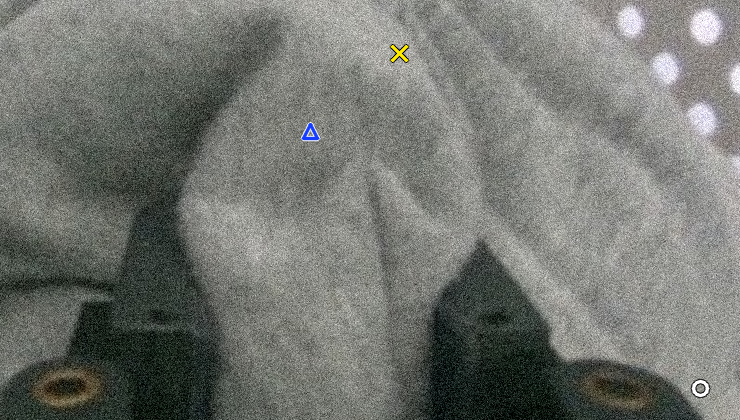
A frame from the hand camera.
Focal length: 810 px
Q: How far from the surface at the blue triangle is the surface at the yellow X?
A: approximately 0.6 in
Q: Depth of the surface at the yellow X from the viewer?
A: approximately 3.7 in
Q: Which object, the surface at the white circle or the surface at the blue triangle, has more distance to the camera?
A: the surface at the white circle
